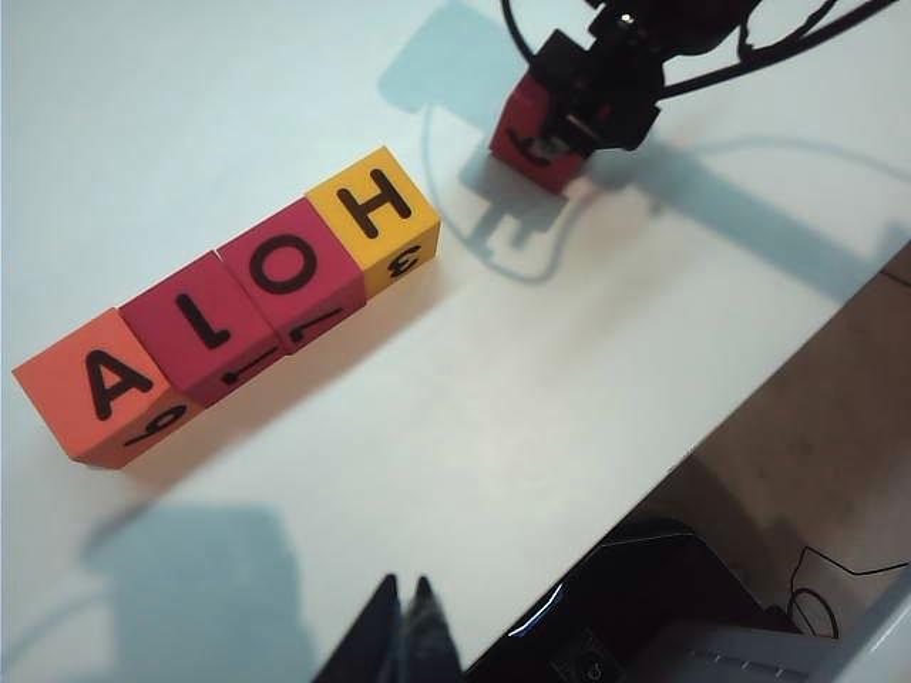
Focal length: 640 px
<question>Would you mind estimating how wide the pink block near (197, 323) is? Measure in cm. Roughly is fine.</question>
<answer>5 centimeters.</answer>
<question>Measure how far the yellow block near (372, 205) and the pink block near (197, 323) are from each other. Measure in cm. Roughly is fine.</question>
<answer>10 centimeters.</answer>
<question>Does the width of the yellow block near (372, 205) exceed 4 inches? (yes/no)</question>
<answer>No.</answer>
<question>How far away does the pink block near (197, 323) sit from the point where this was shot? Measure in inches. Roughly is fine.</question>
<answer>11 inches.</answer>
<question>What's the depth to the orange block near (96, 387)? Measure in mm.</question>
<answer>284 millimeters.</answer>
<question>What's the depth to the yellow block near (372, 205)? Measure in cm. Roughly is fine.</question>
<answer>31 centimeters.</answer>
